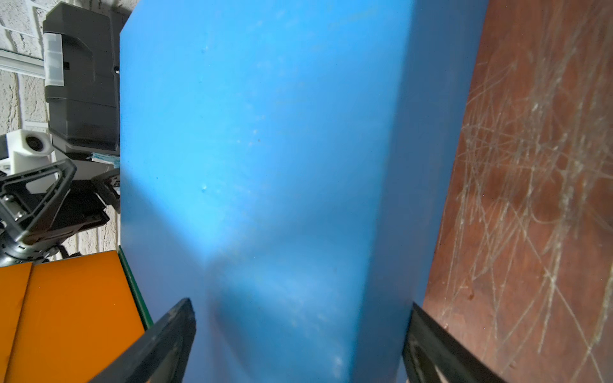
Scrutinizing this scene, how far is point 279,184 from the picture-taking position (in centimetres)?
6.4

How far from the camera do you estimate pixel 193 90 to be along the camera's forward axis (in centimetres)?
9.7

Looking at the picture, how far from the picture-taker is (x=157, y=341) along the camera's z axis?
7.0cm

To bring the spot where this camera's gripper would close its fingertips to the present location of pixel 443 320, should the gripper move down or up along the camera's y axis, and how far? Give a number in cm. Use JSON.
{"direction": "down", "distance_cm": 2.7}

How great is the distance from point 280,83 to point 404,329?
0.281 feet

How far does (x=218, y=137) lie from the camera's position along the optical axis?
0.276 ft

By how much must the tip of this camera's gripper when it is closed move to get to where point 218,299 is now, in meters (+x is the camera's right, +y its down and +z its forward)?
(-0.037, -0.004, 0.002)

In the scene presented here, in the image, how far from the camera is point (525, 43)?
0.11m

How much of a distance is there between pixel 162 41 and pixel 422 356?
0.614ft

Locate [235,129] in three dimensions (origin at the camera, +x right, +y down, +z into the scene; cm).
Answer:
(-2.2, -2.0, 7.6)

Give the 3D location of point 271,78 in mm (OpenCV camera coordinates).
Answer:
(-8, -30, 62)

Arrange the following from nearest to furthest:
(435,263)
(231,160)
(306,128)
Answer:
(306,128) < (231,160) < (435,263)

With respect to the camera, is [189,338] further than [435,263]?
No

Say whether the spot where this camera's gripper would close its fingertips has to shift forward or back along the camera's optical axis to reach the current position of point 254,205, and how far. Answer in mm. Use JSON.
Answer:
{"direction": "back", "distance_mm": 23}

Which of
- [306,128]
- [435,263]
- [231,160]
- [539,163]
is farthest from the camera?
[435,263]

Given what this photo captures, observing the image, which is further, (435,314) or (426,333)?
(435,314)

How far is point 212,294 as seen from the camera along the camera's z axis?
0.329ft

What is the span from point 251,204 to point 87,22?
447 millimetres

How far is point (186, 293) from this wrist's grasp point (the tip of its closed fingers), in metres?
0.07

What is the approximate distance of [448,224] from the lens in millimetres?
133

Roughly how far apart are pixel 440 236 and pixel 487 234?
0.075 feet

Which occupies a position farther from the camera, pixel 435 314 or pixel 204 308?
pixel 435 314

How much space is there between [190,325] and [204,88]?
9.3 centimetres

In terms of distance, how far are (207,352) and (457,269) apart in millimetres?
148

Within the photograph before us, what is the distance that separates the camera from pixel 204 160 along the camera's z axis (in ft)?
0.30

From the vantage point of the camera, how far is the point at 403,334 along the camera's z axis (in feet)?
0.24

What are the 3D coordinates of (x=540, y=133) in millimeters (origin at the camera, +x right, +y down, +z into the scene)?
(120, -26, 106)
